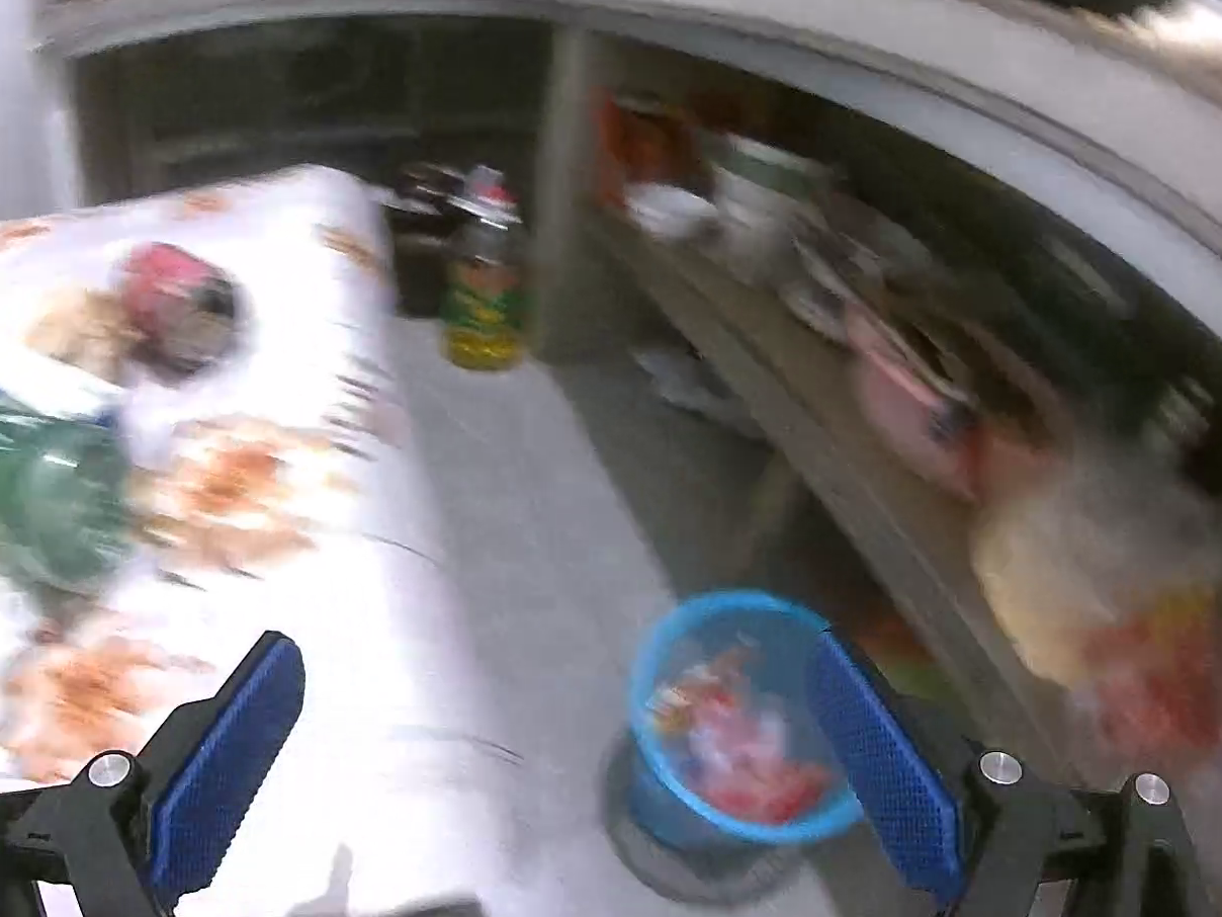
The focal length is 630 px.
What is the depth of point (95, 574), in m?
0.200
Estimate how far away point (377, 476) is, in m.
0.287
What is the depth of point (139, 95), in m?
1.065
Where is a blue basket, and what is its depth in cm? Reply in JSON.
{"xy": [790, 635], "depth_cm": 58.4}
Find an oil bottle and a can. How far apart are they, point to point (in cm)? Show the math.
Oil bottle: at (487, 251), depth ≈ 103.9 cm
Can: at (183, 306), depth ≈ 28.9 cm
Difference in the image plane ≈ 30.1 cm
Depth difference = 103.9 − 28.9 = 75.0 cm
Total distance = √(difference in the image plane² + depth difference²) = √(30.1² + 75.0²) = 80.8 cm
